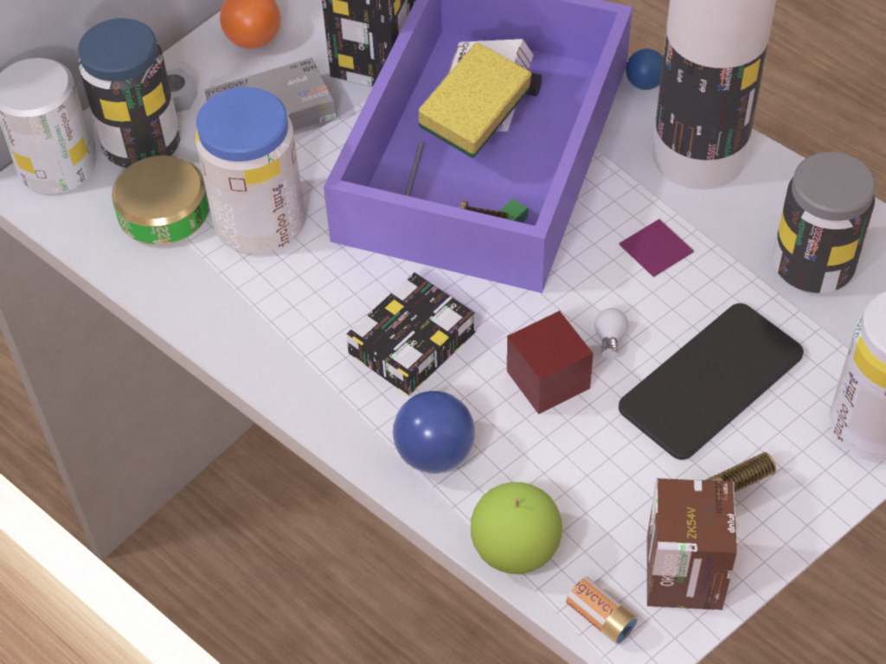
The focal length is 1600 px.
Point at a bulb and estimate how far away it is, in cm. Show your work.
Position in the image: (611, 330)
Edge pixels: (611, 308), (611, 358)
Span in pixels = 358 - 308 = 50 px
True span ~ 4.4 cm
Depth = focal length * true span / span in pixels = 1600 * 4.4 / 50 = 140.8 cm
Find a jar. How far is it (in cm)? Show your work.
Position in the image: (128, 91)
Edge pixels: (109, 20), (147, 158)
Span in pixels = sqrt((147 - 109)**2 + (158 - 20)**2) = 143 px
True span ~ 13.1 cm
Depth = focal length * true span / span in pixels = 1600 * 13.1 / 143 = 146.6 cm
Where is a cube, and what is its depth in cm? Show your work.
Position in the image: (548, 361)
Edge pixels: (530, 324), (568, 398)
Span in pixels = sqrt((568 - 530)**2 + (398 - 324)**2) = 83 px
True span ~ 7.0 cm
Depth = focal length * true span / span in pixels = 1600 * 7.0 / 83 = 134.9 cm
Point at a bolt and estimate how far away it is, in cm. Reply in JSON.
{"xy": [491, 212], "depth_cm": 144.3}
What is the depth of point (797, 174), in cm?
134.4
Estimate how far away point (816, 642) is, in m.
1.997
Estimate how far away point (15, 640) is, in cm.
101.5
